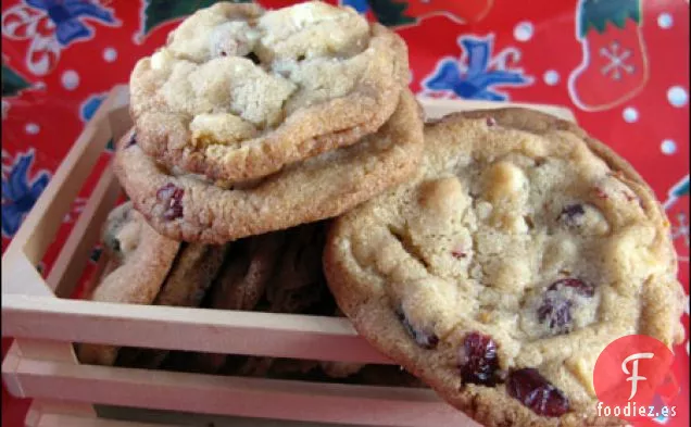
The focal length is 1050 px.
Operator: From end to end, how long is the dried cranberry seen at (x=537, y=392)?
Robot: About 1.5 cm, I think.
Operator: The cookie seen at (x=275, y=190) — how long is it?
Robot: 6.5 cm end to end.
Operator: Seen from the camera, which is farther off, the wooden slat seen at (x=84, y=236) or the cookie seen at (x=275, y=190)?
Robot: The wooden slat is further.
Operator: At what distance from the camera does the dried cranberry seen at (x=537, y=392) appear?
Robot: The depth is 22.8 cm.
